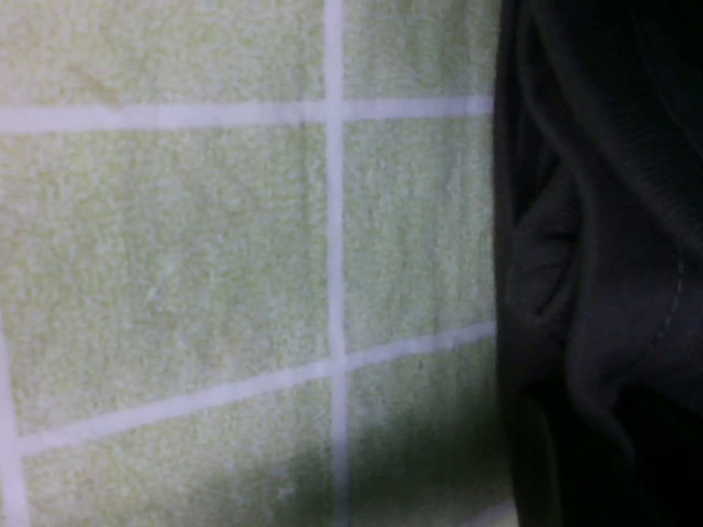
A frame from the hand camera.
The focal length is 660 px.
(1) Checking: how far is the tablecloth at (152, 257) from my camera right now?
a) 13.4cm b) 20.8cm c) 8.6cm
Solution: c
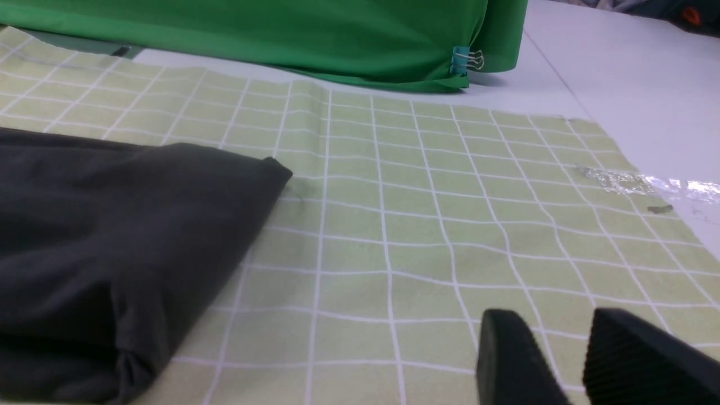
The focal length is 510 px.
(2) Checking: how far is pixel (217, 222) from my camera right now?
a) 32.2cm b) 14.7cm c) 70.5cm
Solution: a
